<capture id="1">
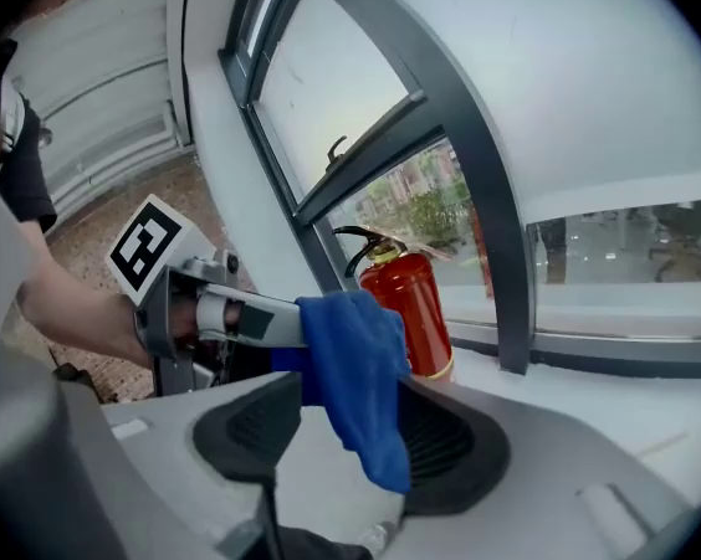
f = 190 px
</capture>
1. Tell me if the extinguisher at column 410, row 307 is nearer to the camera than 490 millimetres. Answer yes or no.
yes
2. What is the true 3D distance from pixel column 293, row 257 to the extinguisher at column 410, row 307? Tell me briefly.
Around 865 millimetres, point to point.
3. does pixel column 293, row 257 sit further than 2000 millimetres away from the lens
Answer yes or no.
no
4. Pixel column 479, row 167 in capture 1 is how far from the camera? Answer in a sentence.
Its depth is about 265 millimetres.
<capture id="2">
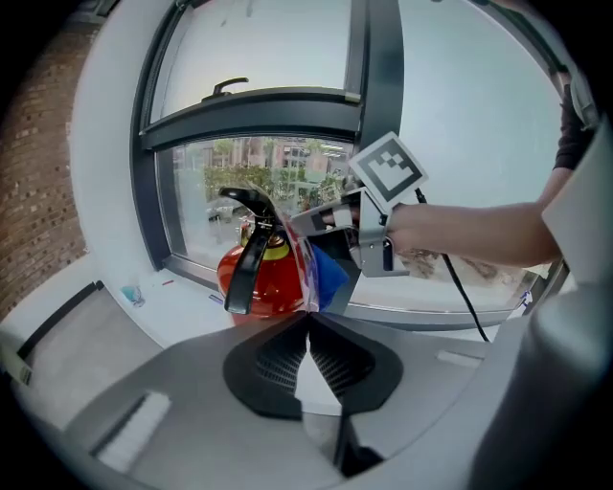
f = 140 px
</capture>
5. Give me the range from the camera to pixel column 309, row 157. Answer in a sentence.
Its depth is about 397 millimetres.
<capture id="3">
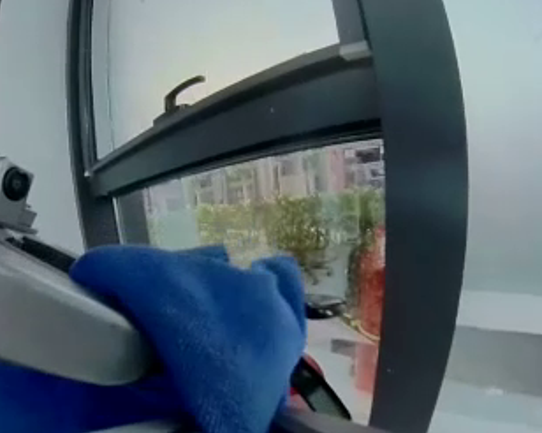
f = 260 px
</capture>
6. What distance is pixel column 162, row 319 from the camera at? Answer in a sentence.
That's 70 millimetres.
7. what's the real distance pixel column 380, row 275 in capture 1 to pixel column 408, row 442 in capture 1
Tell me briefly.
approx 241 millimetres
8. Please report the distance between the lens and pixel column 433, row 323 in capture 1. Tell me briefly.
Approximately 292 millimetres.
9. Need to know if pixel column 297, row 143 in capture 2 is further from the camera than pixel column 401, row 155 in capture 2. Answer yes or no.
yes
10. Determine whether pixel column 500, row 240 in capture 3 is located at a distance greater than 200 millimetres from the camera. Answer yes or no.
yes
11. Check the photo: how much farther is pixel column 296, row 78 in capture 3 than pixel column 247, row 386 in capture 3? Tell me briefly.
Estimated 252 millimetres.
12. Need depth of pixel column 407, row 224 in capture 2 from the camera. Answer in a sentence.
That's 148 millimetres.
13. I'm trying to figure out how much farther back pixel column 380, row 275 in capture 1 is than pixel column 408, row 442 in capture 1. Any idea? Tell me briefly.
By about 223 millimetres.
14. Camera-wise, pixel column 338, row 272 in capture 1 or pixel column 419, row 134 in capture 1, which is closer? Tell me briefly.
Closer: pixel column 419, row 134 in capture 1
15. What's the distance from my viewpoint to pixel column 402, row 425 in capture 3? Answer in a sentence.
It's roughly 240 millimetres from the lens.
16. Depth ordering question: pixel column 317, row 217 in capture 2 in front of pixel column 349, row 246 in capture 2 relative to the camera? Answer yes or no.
yes
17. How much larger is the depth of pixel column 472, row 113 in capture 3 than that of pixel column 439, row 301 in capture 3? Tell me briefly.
About 63 millimetres.
